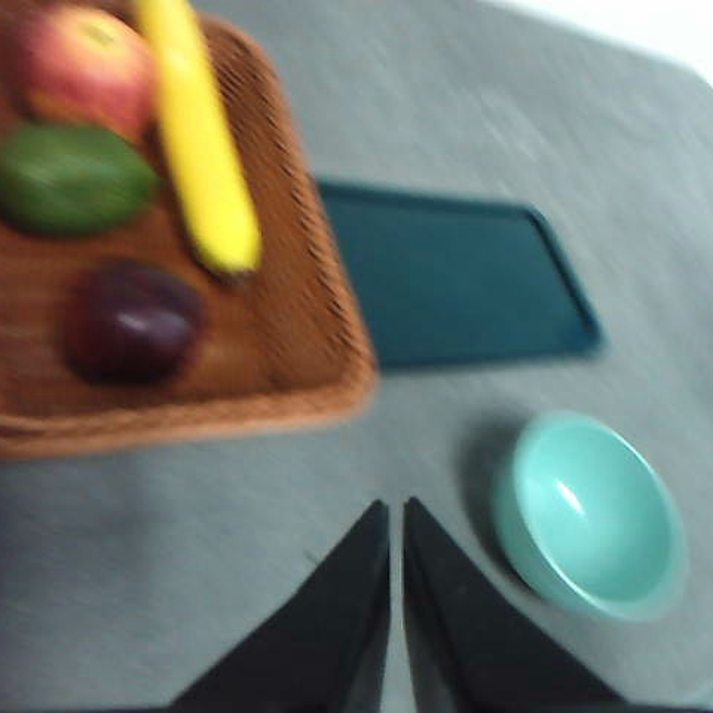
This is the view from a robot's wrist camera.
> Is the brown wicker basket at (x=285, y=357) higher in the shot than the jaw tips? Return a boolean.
true
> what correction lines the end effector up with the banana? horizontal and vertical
left by 110 millimetres, up by 36 millimetres
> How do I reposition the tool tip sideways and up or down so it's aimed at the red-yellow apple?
left by 160 millimetres, up by 89 millimetres
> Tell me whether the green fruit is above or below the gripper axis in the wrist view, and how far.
up by 37 millimetres
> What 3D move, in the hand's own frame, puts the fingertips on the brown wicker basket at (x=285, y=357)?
left by 63 millimetres, down by 61 millimetres, forward by 248 millimetres
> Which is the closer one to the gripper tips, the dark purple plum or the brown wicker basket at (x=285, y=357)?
the dark purple plum
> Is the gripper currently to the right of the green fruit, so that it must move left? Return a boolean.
true
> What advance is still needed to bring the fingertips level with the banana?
291 millimetres
